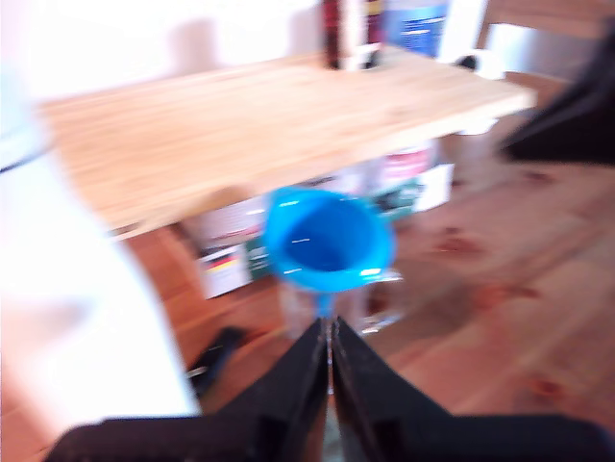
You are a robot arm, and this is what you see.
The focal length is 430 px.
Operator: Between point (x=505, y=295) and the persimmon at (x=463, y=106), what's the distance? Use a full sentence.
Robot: I can't see the persimmon here.
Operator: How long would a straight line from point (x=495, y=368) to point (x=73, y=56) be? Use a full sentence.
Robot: A straight line from point (x=495, y=368) to point (x=73, y=56) would be 61 centimetres long.
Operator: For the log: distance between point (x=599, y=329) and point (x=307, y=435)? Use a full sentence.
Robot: Point (x=307, y=435) lies at a distance from point (x=599, y=329) of about 39 centimetres.
